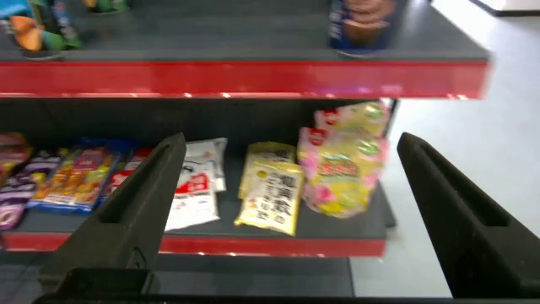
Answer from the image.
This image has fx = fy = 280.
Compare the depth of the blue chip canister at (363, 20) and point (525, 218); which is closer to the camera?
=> the blue chip canister at (363, 20)
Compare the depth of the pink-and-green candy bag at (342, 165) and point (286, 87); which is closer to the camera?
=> point (286, 87)
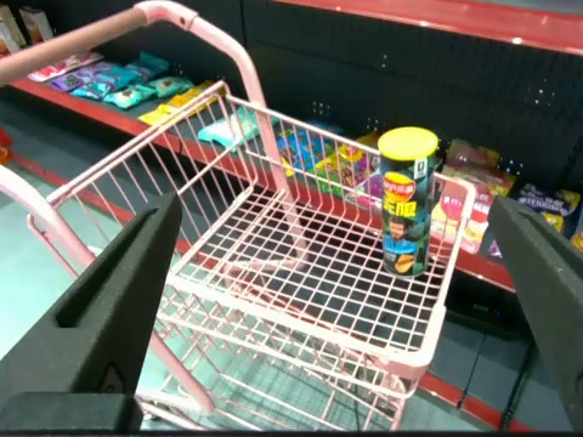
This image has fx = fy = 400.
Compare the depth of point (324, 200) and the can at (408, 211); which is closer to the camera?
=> the can at (408, 211)
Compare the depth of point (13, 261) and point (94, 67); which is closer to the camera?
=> point (94, 67)
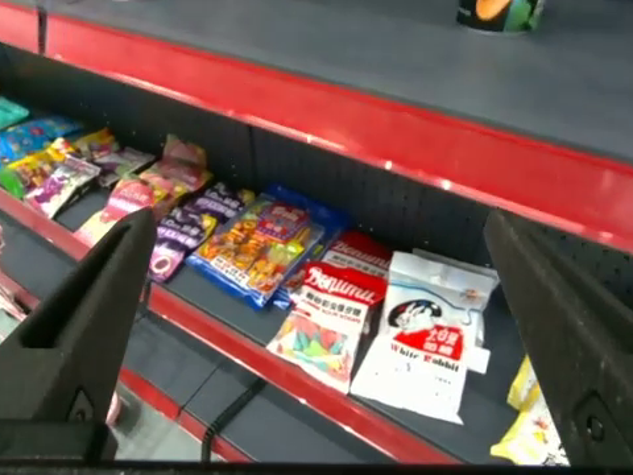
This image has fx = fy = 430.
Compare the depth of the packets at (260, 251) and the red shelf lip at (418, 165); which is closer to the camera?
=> the red shelf lip
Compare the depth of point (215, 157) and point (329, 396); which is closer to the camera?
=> point (329, 396)
